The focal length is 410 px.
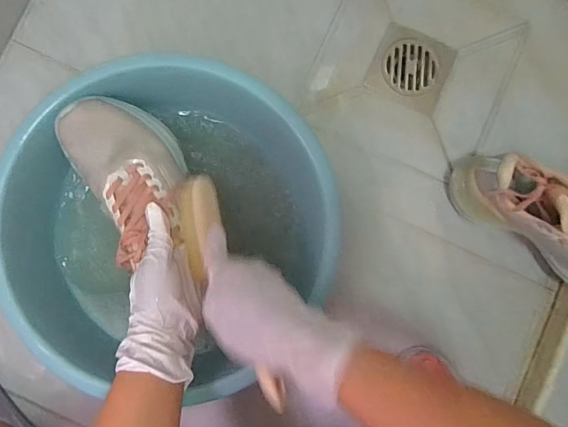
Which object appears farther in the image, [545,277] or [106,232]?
[545,277]

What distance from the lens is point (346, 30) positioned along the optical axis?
56.1 centimetres

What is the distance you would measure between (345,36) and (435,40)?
0.124 metres

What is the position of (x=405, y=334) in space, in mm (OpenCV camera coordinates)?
(149, 151, 545)

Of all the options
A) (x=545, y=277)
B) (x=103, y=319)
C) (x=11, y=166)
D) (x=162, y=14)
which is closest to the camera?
(x=11, y=166)

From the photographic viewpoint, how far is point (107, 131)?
39.0cm

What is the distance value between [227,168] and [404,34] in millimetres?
312

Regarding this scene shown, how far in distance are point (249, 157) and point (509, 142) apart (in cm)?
35.2

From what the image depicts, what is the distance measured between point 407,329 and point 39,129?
485 mm

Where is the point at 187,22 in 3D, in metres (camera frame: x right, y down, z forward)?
(-0.132, -0.260, 0.533)

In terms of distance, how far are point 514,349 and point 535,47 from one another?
15.91 inches

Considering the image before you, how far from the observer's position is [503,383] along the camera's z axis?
550 mm

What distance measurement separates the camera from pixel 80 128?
0.377 metres

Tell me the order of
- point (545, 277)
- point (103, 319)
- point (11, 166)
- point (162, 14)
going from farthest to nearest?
point (545, 277), point (162, 14), point (103, 319), point (11, 166)

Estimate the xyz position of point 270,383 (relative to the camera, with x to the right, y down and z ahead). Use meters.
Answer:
(-0.012, 0.134, 0.333)

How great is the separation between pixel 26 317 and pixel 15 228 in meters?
0.086

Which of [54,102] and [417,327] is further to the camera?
[417,327]

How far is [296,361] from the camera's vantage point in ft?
0.980

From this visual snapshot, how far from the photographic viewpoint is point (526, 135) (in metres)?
0.581

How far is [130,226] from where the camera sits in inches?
15.61

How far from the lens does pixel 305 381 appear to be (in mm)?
297

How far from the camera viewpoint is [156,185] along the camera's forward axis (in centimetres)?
41.0

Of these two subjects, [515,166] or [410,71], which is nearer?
[515,166]
